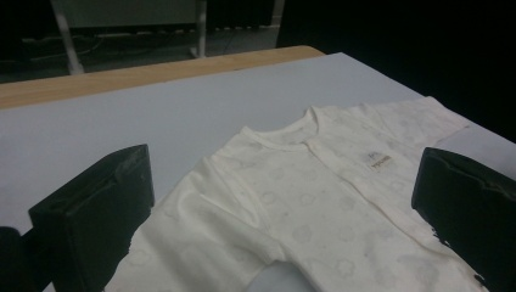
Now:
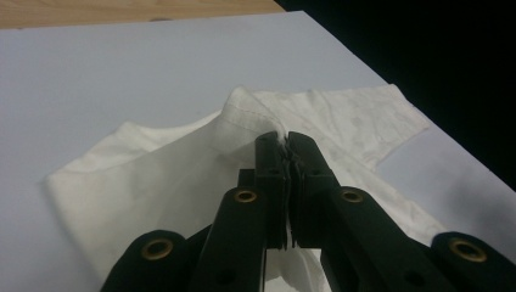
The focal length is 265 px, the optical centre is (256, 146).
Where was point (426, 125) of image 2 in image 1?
[466, 124]
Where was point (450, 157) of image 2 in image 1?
[496, 147]
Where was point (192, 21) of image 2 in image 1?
[264, 67]
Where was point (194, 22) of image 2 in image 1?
[265, 67]
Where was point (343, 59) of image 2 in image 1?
[382, 82]
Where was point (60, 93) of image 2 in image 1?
[198, 114]
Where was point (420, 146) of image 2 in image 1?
[464, 139]
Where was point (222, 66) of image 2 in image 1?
[292, 93]
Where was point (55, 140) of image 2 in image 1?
[204, 139]
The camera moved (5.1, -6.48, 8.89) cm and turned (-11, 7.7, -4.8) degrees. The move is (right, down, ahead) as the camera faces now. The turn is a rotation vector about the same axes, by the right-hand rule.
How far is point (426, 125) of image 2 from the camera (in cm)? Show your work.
Same point in image 1: (466, 124)
Lens distortion: small
With the camera's turn undone = (466, 124) rotated by (11, -7.7, 4.8) degrees = (421, 91)
Shift in y = 91 - 125 = -34 px
Pixels from centre = 91 - 146 = -55 px
Depth = (focal length × move down - pixels from centre × move ahead) / shift = (265 × (-6.48) - (-55) × 8.89) / (-34) = (-1717.2 - (-488.95)) / (-34) = -1228.25 / (-34) = 36.1 cm
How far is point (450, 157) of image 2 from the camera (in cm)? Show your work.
Same point in image 1: (496, 147)
Lens distortion: small
With the camera's turn undone = (496, 147) rotated by (11, -7.7, 4.8) degrees = (441, 115)
Shift in y = 115 - 157 = -42 px
Pixels from centre = 115 - 146 = -31 px
Depth = (focal length × move down - pixels from centre × move ahead) / shift = (265 × (-6.48) - (-31) × 8.89) / (-42) = (-1717.2 - (-275.59)) / (-42) = -1441.61 / (-42) = 34.3 cm
